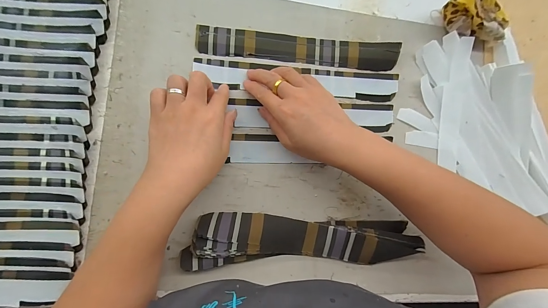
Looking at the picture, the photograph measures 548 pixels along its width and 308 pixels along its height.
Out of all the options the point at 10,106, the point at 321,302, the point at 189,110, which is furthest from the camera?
the point at 10,106

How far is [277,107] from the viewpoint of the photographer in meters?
0.271

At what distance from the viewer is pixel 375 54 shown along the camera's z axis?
1.105 ft

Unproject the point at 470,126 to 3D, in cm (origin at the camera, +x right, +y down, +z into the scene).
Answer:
(26.1, -3.7, 33.9)

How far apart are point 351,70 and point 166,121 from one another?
0.786ft

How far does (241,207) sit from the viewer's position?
11.86 inches

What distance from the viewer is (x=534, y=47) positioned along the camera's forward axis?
0.375 metres

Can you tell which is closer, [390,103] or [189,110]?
[189,110]

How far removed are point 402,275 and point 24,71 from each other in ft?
1.632

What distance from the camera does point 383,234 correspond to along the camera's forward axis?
0.988 ft

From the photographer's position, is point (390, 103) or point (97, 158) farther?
point (390, 103)

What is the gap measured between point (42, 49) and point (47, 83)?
3.8 cm

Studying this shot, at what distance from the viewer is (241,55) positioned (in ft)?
1.047

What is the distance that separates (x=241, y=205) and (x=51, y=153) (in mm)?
212

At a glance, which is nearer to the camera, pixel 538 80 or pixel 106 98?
pixel 106 98

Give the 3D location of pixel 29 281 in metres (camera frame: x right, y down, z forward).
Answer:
(-0.252, 0.131, 0.262)

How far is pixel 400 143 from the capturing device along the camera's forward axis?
1.115 ft

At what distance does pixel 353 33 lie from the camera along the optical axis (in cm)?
34.2

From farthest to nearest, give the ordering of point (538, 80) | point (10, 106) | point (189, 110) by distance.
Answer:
point (538, 80) > point (10, 106) > point (189, 110)

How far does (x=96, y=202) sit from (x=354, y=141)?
286 mm

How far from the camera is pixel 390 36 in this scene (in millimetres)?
349

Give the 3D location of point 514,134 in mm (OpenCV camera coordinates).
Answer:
(307, -25, 325)

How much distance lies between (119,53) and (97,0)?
56 millimetres
